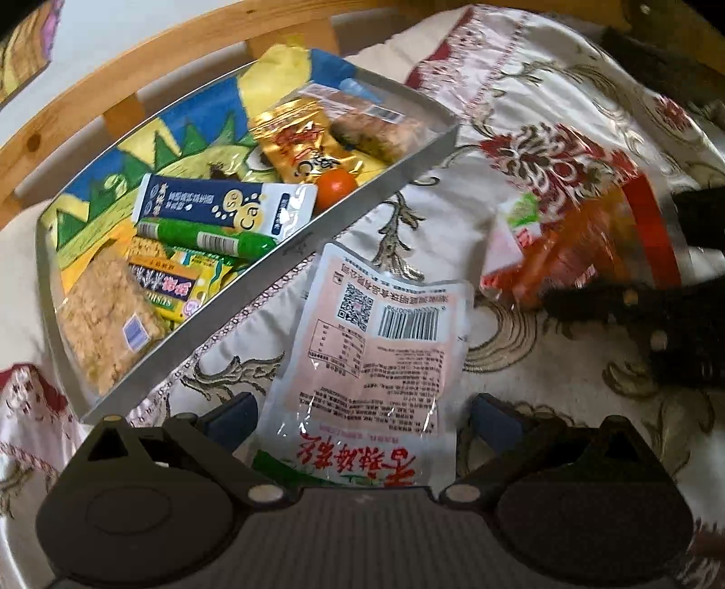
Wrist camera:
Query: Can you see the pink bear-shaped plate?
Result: No
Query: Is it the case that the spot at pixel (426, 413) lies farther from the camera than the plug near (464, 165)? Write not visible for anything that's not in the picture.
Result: not visible
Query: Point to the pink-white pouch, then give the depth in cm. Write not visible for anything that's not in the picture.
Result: (376, 348), 16.9 centimetres
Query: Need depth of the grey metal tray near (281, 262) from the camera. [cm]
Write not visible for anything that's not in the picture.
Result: The distance from the camera to the grey metal tray near (281, 262) is 19.4 centimetres.
